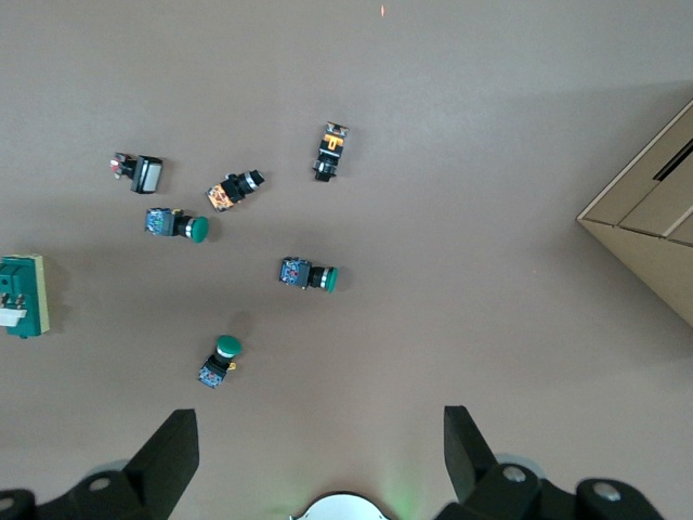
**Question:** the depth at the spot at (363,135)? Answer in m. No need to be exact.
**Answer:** 0.58 metres

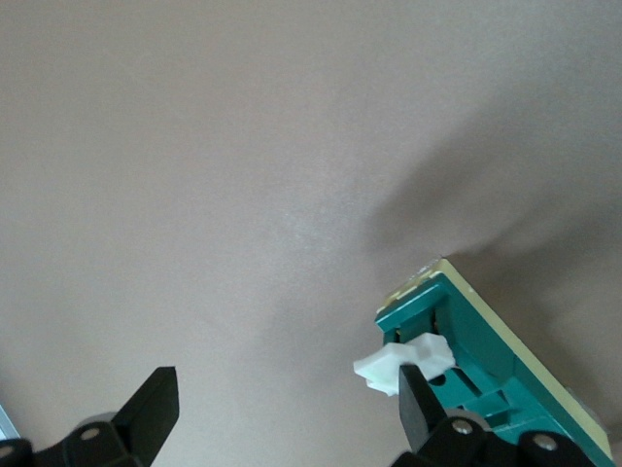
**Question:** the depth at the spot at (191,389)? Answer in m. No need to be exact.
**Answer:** 0.33 metres

